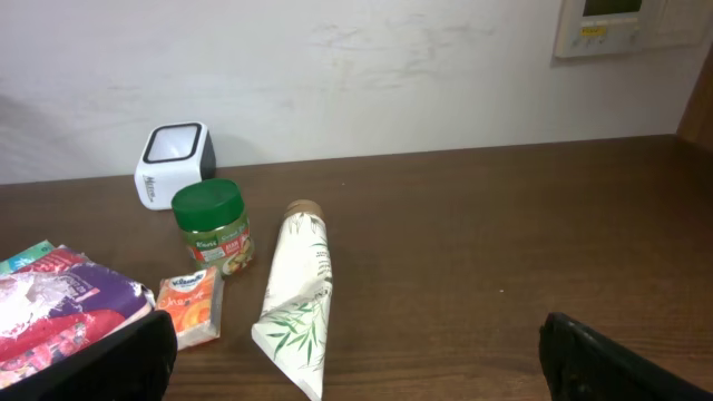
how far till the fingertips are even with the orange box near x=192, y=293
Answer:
About 184 millimetres along the axis.
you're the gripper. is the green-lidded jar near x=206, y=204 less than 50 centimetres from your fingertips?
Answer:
yes
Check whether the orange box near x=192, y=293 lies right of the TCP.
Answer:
no
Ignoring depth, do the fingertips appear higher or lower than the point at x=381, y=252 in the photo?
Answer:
The fingertips are lower in the photo.
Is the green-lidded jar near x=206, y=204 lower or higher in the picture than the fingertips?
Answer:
The green-lidded jar near x=206, y=204 is higher in the picture.
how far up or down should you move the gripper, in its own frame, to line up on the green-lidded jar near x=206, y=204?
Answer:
Shift 75 millimetres down.
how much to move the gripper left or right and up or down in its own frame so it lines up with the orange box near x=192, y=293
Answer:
It's 145 millimetres left and 139 millimetres down.
